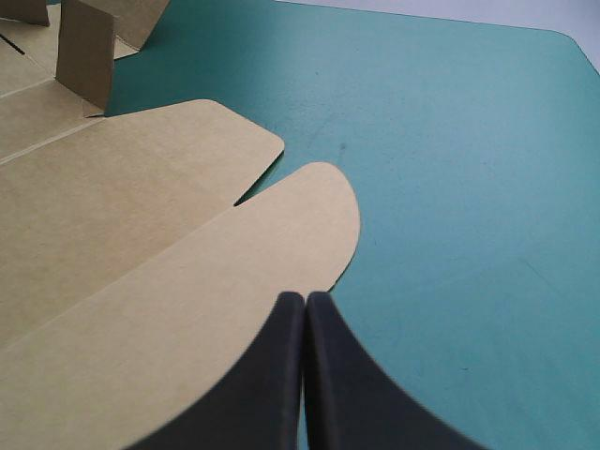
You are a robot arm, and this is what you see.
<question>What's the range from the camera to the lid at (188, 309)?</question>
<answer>~25.6 centimeters.</answer>
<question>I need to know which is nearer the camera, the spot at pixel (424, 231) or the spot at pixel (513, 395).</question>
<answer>The spot at pixel (513, 395).</answer>
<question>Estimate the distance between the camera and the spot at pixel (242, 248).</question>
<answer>~29.0 centimeters.</answer>
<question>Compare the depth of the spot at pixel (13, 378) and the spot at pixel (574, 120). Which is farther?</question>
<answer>The spot at pixel (574, 120).</answer>
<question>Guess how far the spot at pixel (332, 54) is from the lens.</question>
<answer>~50.3 centimeters.</answer>
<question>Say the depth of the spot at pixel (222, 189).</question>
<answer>~32.5 centimeters.</answer>
